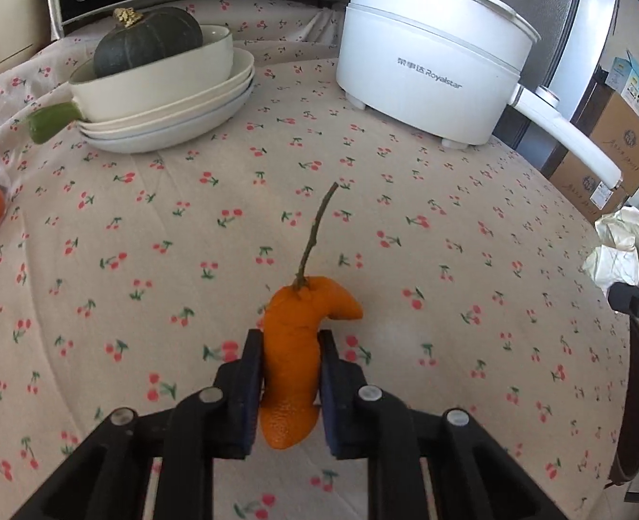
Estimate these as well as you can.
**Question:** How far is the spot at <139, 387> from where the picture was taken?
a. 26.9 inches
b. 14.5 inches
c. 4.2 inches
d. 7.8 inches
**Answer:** c

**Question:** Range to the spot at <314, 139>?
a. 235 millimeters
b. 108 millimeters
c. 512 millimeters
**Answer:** a

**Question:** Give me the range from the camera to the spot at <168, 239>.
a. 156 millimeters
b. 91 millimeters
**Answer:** a

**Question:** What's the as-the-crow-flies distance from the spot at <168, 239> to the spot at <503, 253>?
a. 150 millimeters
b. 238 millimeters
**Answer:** b

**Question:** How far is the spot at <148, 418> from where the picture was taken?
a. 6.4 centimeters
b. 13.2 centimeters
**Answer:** a

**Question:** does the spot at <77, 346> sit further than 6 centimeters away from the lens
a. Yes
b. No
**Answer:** a

